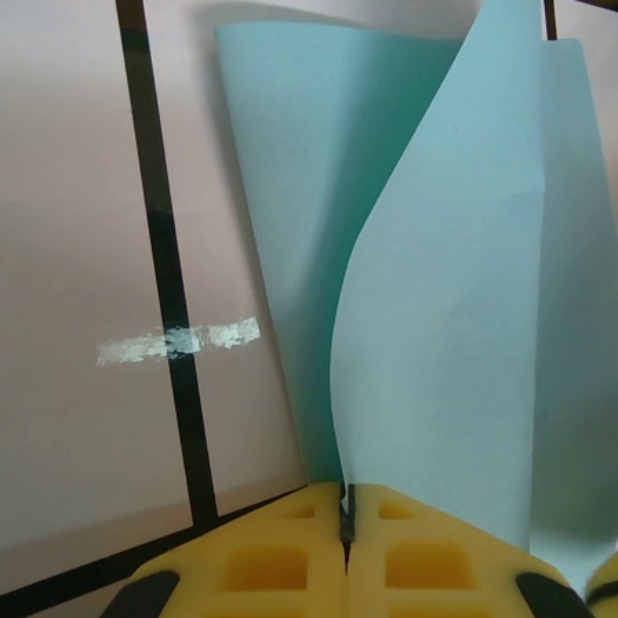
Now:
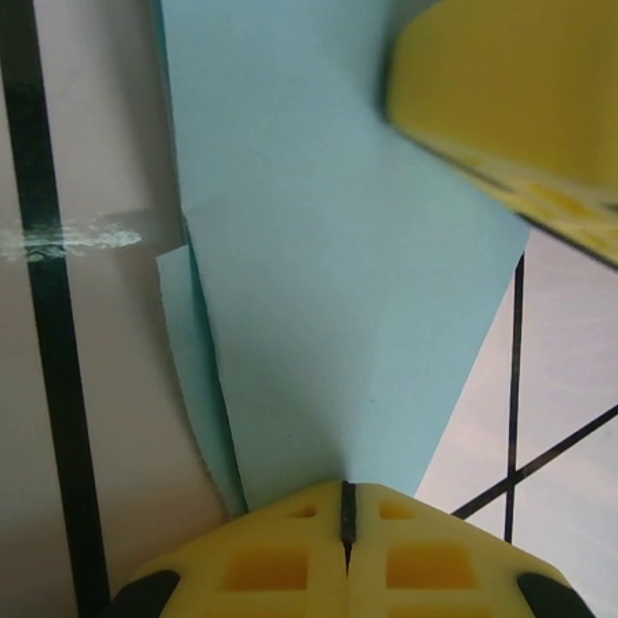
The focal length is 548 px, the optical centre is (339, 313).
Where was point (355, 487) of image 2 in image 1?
on the gripper
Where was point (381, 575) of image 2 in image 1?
on the gripper
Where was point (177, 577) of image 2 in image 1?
on the gripper
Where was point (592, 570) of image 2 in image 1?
out of view
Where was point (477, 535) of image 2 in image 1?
on the gripper
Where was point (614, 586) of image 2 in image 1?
out of view
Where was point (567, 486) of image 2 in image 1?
out of view
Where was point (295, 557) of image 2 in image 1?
on the gripper
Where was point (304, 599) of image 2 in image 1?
on the gripper
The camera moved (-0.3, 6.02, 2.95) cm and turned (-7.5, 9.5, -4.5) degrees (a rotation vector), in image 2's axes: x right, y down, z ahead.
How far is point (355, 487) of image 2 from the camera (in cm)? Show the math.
Match in image 1: it moves with the camera, so can't triangulate
Depth by eye ≈ 8.8 cm
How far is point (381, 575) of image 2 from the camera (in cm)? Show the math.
Match in image 1: it moves with the camera, so can't triangulate
Depth by eye ≈ 6.4 cm
